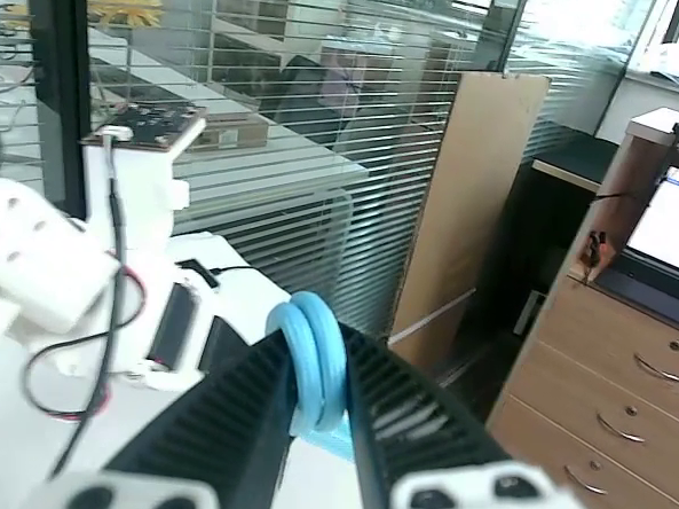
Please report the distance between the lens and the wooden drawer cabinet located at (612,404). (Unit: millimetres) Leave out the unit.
1148
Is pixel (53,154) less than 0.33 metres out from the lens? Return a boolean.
false
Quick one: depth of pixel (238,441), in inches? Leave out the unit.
4
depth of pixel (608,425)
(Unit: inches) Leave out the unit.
46
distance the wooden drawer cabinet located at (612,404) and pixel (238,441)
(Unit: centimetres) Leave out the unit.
125
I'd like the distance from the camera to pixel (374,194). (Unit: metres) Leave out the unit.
1.13
